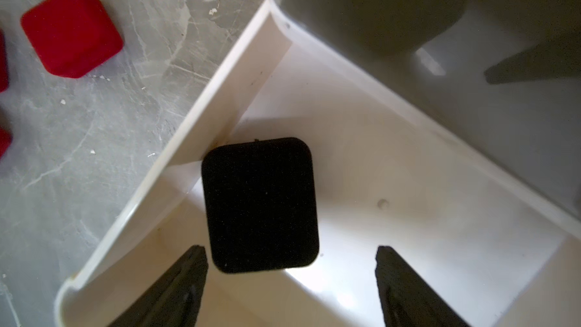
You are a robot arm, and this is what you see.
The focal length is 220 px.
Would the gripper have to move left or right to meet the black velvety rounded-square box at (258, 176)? Left.
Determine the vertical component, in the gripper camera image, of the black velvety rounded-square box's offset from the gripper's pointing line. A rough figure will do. Up 1in.
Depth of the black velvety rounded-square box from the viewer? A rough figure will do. 4in.
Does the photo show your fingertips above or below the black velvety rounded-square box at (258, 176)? Below.
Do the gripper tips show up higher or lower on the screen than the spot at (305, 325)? Higher.
